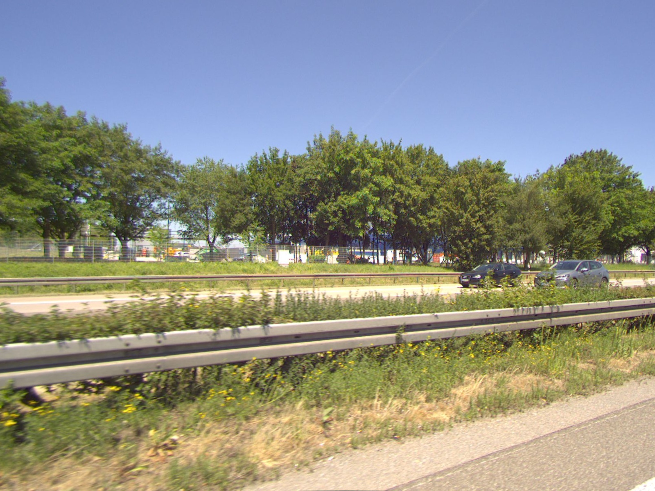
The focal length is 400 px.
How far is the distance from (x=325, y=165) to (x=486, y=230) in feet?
55.6

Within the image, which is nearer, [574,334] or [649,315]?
[574,334]

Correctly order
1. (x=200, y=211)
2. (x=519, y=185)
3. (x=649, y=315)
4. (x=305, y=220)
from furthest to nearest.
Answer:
(x=200, y=211) > (x=305, y=220) > (x=519, y=185) > (x=649, y=315)

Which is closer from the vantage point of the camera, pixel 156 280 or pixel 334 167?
pixel 156 280

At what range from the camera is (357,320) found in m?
4.11

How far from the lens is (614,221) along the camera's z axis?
6525 centimetres

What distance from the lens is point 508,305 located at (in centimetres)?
523

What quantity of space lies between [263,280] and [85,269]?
31.2ft

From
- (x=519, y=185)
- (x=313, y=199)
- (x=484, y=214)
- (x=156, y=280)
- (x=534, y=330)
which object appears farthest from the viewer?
(x=313, y=199)

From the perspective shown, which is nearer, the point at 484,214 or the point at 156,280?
the point at 156,280

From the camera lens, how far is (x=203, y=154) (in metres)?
52.8

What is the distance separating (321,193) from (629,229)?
50927 mm

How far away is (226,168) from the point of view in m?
54.5

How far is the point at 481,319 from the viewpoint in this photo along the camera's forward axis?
5051 mm

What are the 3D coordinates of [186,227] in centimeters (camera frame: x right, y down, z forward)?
(-1733, -213, 5093)

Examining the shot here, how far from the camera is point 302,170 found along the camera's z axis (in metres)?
42.5

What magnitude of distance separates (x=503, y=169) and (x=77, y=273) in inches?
1750

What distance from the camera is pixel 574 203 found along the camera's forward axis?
42565 mm

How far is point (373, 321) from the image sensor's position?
4183 mm

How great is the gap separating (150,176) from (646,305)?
158ft

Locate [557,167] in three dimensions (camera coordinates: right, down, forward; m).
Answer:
(34.95, -11.47, 59.54)

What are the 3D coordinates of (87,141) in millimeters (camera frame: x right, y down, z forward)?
(-25111, -10527, 43872)

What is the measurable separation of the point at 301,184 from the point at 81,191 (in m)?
25.3
